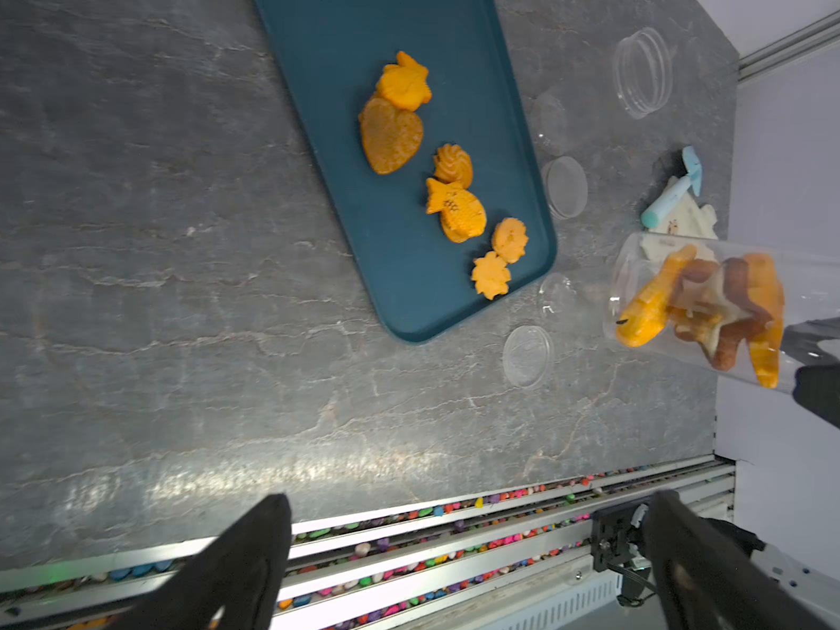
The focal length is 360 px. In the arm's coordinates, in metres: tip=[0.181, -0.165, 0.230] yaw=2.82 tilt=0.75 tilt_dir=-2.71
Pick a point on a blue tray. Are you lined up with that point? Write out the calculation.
Blue tray: at (336, 41)
Going straight down, the gripper lands at: (302, 389)
Gap right in the picture ≈ 0.022 m
Gap up in the picture ≈ 0.253 m
Picture right, in the arm's axes = (cos(yaw), sin(yaw)) = (cos(2.82), sin(2.82)) = (-0.949, 0.316)
Picture up, in the arm's axes = (-sin(yaw), cos(yaw)) = (-0.316, -0.949)
Move = gap right × picture right + gap up × picture up = 0.022 × (-0.949, 0.316) + 0.253 × (-0.316, -0.949) = (-0.101, -0.233) m
Goal = tip + move = (0.181, -0.165) + (-0.101, -0.233) = (0.080, -0.398) m
Length of the move = √((-0.101)² + (-0.233)²) = 0.254 m
Lined up (within 0.02 m)? 0.254 ≥ 0.02, so no
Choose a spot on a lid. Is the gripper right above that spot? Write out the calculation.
Lid: at (527, 347)
Going straight down, the gripper lands at: (302, 389)
Gap right in the picture ≈ 0.225 m
Gap up in the picture ≈ 0.020 m
Picture right, in the arm's axes = (cos(yaw), sin(yaw)) = (cos(2.82), sin(2.82)) = (-0.949, 0.316)
Picture up, in the arm's axes = (-sin(yaw), cos(yaw)) = (-0.316, -0.949)
Move = gap right × picture right + gap up × picture up = 0.225 × (-0.949, 0.316) + 0.020 × (-0.316, -0.949) = (-0.220, 0.052) m
Goal = tip + move = (0.181, -0.165) + (-0.220, 0.052) = (-0.039, -0.113) m
Length of the move = √((-0.220)² + 0.052²) = 0.226 m
Lined up (within 0.02 m)? 0.226 ≥ 0.02, so no
